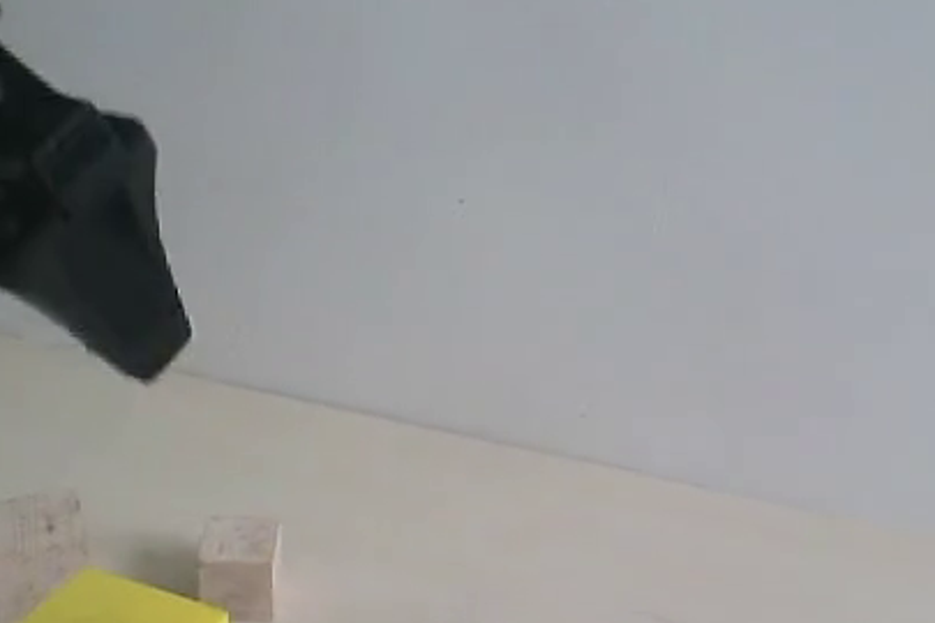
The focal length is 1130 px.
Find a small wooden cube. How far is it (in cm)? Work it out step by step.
Pixel: (241, 545)
Opposite edges: (233, 616), (243, 517)
Span in pixels = √((243 − 233)² + (616 − 517)²) = 100 px
True span ≈ 5.2 cm
Distance from the camera = focal length × true span / span in pixels = 1130 × 5.2 / 100 = 58.8 cm
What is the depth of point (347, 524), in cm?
68.0
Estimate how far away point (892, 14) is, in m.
0.576
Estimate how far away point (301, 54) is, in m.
0.691
